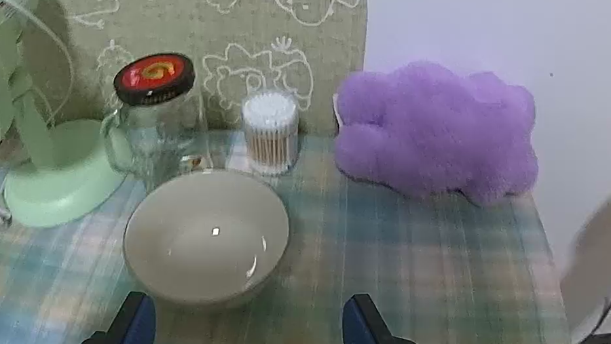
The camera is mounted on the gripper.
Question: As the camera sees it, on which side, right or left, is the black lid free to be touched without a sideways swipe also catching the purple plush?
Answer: left

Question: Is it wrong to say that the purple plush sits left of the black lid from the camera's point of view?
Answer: yes

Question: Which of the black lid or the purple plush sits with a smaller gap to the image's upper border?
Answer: the black lid

